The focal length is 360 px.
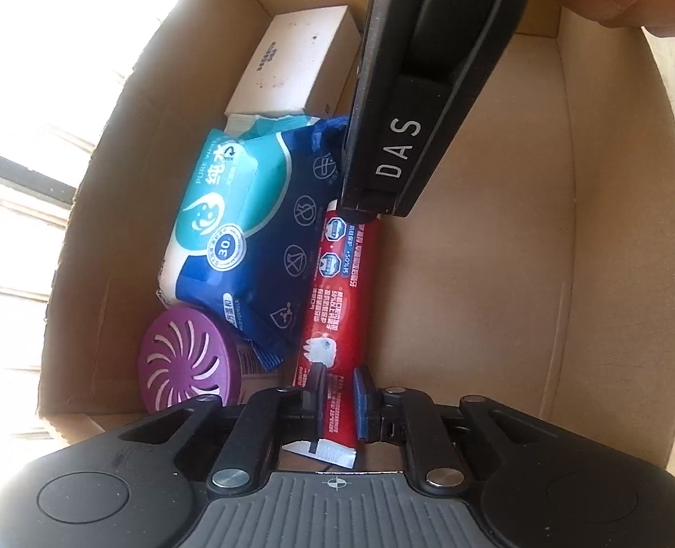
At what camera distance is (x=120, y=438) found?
0.07m

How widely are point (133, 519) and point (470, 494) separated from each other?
0.196 ft

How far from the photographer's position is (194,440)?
73mm

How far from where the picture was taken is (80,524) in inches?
1.46

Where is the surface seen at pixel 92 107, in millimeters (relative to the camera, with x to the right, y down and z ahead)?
(-492, -339, 554)

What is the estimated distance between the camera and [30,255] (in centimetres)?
51.0

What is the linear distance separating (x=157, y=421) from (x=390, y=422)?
0.07 meters

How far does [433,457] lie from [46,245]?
2.501ft

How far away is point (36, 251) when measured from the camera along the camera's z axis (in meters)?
0.52

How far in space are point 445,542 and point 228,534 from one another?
3.3 cm

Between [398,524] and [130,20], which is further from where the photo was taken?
[130,20]

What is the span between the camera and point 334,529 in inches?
1.83

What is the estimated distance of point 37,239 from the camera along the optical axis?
1.703 feet

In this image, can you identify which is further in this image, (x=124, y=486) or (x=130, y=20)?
(x=130, y=20)

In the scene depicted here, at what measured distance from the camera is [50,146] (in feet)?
1.63

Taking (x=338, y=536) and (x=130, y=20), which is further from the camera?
(x=130, y=20)

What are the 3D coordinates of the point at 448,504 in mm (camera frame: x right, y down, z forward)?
(19, 39, 51)
